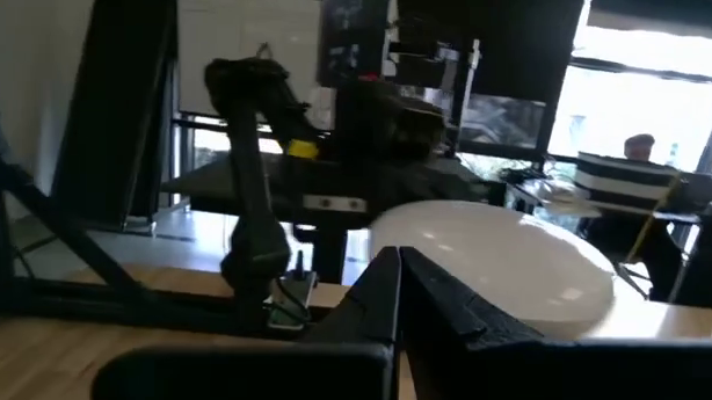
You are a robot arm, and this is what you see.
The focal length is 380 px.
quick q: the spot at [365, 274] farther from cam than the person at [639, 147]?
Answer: no
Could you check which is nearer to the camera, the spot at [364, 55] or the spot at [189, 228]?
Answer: the spot at [364, 55]
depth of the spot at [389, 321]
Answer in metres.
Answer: 0.06 m
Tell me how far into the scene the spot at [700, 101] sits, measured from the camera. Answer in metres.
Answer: 2.94 m
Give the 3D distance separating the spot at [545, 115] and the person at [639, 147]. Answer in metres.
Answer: 0.73 m
